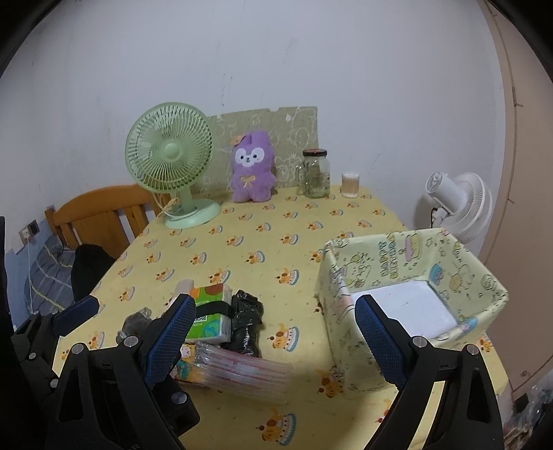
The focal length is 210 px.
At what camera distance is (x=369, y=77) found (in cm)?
51.7

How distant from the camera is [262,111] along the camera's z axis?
1.975 feet

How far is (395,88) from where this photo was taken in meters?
0.523

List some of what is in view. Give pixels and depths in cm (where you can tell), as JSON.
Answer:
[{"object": "clear-wrapped pack", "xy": [241, 370]}, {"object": "pale yellow fabric box", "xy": [390, 262], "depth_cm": 26.0}, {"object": "white fan", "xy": [459, 204]}, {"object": "black plastic bag", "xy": [245, 322], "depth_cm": 23.4}, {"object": "green tissue pack", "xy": [211, 311], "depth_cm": 22.7}, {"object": "purple plush toy", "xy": [250, 166], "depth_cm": 59.8}]

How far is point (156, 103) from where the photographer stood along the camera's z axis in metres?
0.556

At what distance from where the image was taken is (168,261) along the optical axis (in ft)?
1.338

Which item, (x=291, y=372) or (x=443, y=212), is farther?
(x=443, y=212)

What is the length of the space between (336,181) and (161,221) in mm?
606

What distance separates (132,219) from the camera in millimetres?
760

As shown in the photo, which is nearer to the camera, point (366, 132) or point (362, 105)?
point (362, 105)

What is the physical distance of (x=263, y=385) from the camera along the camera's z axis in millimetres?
174

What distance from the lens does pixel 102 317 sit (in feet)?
0.887

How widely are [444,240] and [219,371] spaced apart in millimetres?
334

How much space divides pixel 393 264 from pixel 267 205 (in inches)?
16.53

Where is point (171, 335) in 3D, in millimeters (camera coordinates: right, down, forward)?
(-47, 44, 81)

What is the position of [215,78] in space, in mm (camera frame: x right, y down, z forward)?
(-196, -523, 531)

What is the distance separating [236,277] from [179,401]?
29.5cm

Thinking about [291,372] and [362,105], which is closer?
[291,372]
